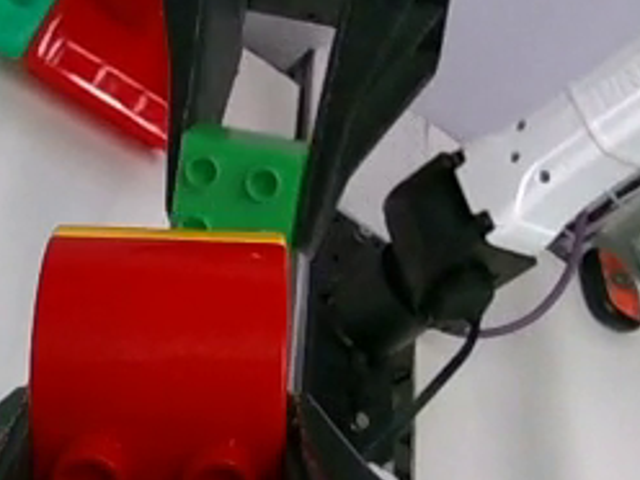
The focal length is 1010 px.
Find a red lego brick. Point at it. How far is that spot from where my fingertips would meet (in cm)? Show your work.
Where the fingertips would meet: pixel (160, 410), depth: about 14.9 cm
Red lego brick: pixel (161, 329), depth: about 12.6 cm
Forward = object depth - fingertip depth = 12.6 - 14.9 = -2.3 cm
Right of the fingertips: about 0.1 cm
Down from the fingertips: about -1.3 cm
Distance = sqrt(forward^2 + right^2 + down^2) = sqrt((-2.3)^2 + 0.1^2 + (-1.3)^2) = 2.6 cm
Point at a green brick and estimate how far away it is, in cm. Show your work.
Location: (241, 179)
Opposite edges: (180, 175), (297, 192)
Apparent size = sqrt((297 - 180)^2 + (192 - 175)^2) = 118 px
Actual size: about 3.3 cm
Distance from the camera = focal length * actual size / apparent size = 1010 * 3.3 / 118 = 28.2 cm
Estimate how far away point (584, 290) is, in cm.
96.4
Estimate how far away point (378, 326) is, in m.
0.67
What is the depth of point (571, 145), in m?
0.54
